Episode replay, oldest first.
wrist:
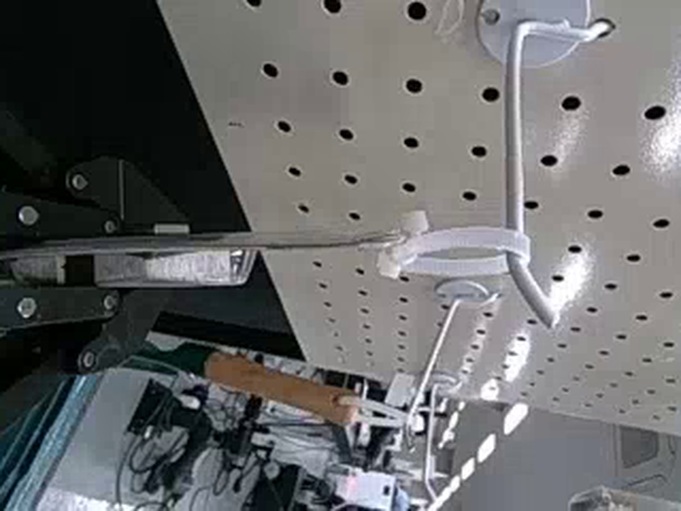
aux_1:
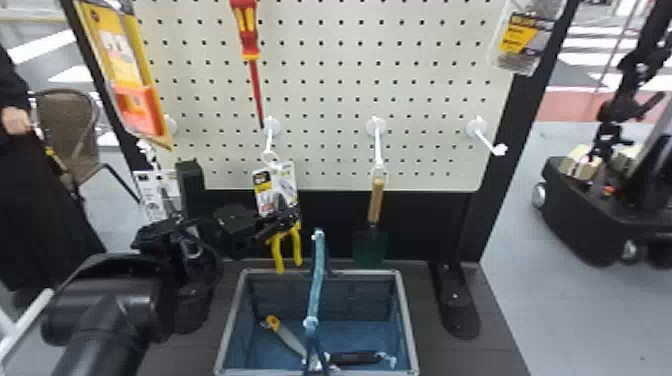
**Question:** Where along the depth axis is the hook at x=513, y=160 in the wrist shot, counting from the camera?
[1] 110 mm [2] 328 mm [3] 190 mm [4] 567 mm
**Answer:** [1] 110 mm

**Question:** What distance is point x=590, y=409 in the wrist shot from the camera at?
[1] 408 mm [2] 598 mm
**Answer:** [1] 408 mm

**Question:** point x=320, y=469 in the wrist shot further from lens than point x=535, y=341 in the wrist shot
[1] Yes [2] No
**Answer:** [1] Yes

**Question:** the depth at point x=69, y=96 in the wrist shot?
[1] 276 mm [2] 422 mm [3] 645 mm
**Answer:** [1] 276 mm

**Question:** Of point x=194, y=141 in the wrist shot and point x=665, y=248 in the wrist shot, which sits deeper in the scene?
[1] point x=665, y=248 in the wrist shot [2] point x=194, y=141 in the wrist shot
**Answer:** [2] point x=194, y=141 in the wrist shot

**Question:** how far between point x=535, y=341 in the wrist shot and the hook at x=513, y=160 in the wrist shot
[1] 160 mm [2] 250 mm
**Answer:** [2] 250 mm

